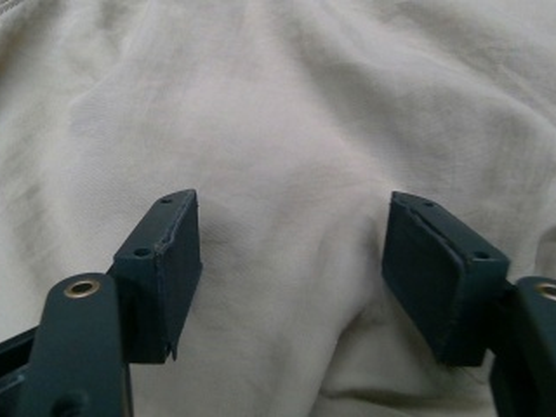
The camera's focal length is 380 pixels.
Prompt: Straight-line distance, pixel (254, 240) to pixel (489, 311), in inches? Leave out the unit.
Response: 2.7

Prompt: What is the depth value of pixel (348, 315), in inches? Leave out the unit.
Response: 4.2

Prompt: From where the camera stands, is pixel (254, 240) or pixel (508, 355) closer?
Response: pixel (508, 355)

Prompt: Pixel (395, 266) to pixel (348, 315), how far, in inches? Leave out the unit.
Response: 0.8

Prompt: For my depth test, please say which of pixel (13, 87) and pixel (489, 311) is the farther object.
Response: pixel (13, 87)

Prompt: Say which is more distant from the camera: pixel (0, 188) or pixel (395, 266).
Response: pixel (0, 188)

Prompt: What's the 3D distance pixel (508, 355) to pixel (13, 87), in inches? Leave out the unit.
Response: 8.4

